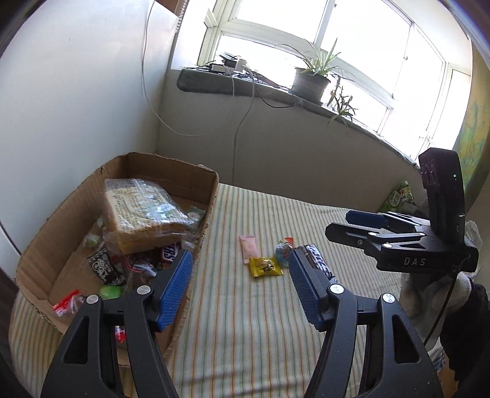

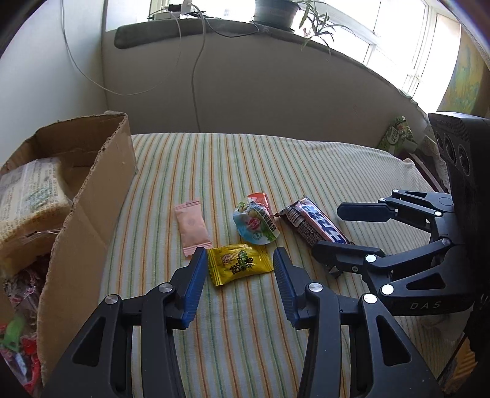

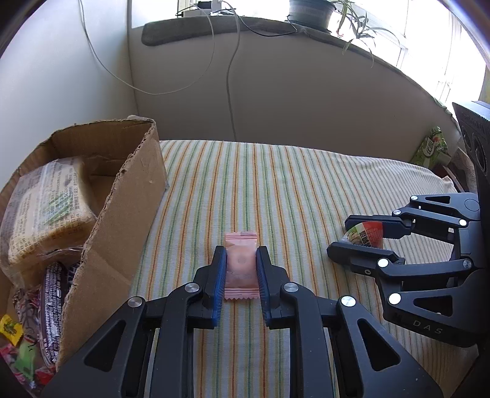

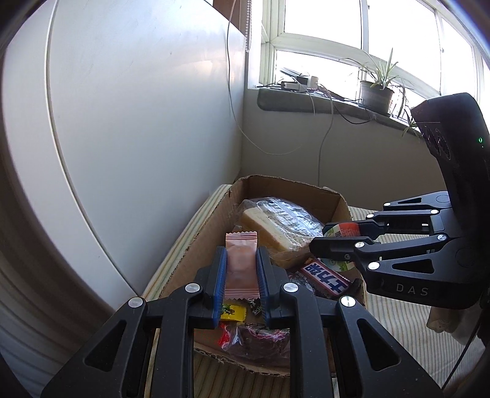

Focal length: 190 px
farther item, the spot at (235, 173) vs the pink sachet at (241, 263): the spot at (235, 173)
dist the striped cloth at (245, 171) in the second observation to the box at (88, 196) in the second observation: 5.9 in
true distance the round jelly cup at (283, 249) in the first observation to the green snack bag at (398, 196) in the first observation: 37.0 in
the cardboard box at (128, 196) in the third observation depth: 3.5 in
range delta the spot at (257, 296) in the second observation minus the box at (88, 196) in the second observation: 1.4 in
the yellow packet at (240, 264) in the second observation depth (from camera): 4.9 in
